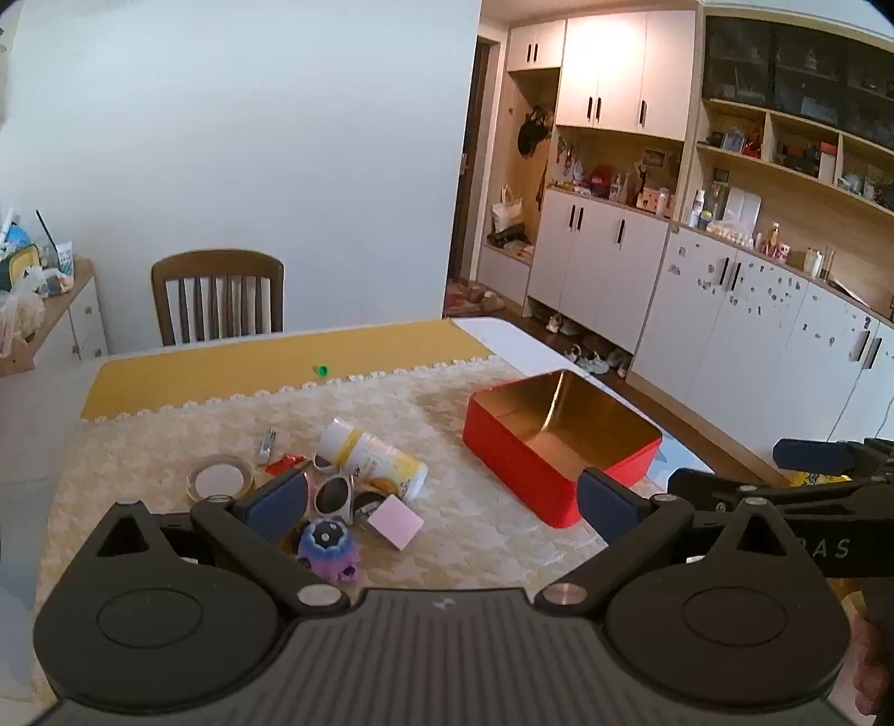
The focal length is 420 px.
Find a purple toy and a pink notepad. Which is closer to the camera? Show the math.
Purple toy: pixel (327, 545), depth ≈ 29.8 cm
Pink notepad: pixel (392, 520), depth ≈ 36.3 cm
Compare the depths: 29.8 < 36.3
Answer: purple toy
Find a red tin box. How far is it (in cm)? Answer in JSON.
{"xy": [538, 429], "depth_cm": 56.9}
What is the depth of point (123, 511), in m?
0.07
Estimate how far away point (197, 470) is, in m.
0.37
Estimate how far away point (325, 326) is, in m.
1.45
